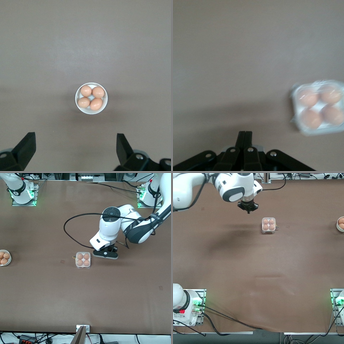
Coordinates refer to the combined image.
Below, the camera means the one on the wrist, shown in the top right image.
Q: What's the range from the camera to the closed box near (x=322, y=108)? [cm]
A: approximately 29.8 centimetres
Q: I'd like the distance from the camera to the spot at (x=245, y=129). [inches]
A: approximately 13.1 inches
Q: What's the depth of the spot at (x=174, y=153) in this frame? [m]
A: approximately 0.338 metres
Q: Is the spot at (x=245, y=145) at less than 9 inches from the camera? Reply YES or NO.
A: YES
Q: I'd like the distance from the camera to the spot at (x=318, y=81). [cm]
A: approximately 32.7 centimetres
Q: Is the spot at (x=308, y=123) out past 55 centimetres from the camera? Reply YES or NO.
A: NO
